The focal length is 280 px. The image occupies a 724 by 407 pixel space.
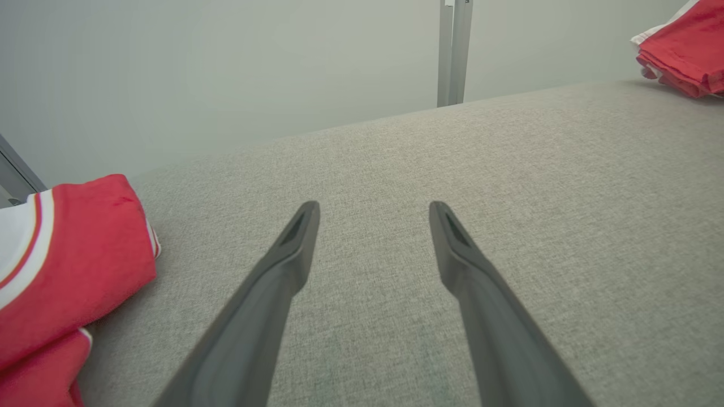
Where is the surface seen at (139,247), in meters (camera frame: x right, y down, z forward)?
(-0.145, 0.035, 0.177)

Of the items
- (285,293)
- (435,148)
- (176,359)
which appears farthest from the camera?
(435,148)

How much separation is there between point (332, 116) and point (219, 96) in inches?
9.74

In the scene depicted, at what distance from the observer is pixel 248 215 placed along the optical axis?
0.231 metres

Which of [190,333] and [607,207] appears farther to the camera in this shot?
[607,207]

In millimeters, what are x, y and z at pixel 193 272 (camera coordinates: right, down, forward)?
(-116, 54, 190)

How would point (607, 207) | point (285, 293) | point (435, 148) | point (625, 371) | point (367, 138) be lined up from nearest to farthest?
point (285, 293) → point (625, 371) → point (607, 207) → point (435, 148) → point (367, 138)

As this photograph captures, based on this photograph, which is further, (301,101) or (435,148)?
(301,101)

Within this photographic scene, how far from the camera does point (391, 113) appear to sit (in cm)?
68.7

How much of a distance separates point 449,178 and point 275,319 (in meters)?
0.196

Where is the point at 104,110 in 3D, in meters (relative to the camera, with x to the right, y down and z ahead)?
(-0.533, -0.176, 0.554)

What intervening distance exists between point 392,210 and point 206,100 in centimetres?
56.1

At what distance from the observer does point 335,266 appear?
0.177m

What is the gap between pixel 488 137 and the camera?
0.282 meters

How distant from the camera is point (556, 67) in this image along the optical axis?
696mm

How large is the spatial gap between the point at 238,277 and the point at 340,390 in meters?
0.098

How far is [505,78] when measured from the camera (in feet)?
2.263

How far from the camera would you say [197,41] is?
52.3cm

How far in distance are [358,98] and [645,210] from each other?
1.843 ft

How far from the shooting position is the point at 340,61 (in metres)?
0.596

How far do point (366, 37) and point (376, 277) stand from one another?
22.15 inches

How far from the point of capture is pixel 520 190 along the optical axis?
0.210m

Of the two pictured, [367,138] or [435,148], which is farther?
[367,138]
